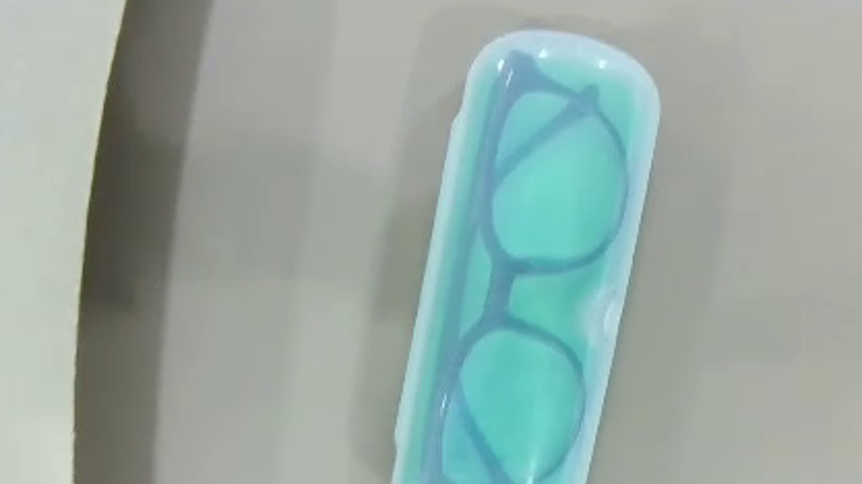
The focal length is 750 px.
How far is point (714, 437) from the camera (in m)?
0.261
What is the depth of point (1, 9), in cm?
15.8
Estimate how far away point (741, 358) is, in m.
0.256
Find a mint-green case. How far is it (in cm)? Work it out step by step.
Pixel: (521, 303)
Edges: (424, 278), (621, 317)
Size in the image = sqrt((621 - 424)^2 + (317 - 278)^2) = 201 px
Physical size ≈ 6.2 cm
Distance = focal length * physical size / size in the image = 750 * 6.2 / 201 = 23.1 cm
